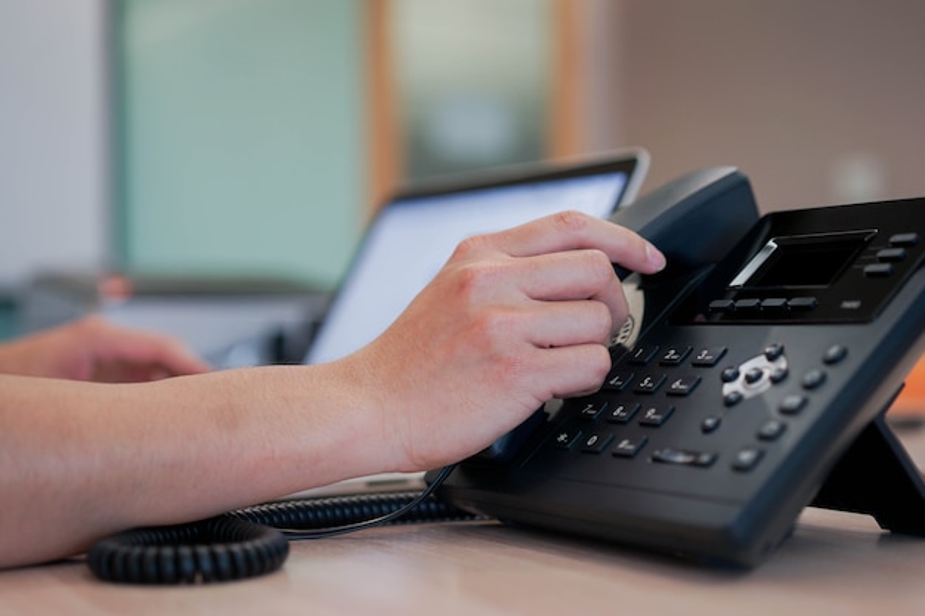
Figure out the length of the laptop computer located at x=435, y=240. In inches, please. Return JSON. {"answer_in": 14.1}
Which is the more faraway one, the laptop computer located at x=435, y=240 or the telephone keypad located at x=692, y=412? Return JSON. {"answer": "laptop computer"}
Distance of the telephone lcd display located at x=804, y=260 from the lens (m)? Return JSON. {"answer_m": 0.773}
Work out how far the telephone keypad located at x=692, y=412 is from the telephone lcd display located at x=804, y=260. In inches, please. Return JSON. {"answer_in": 3.9}
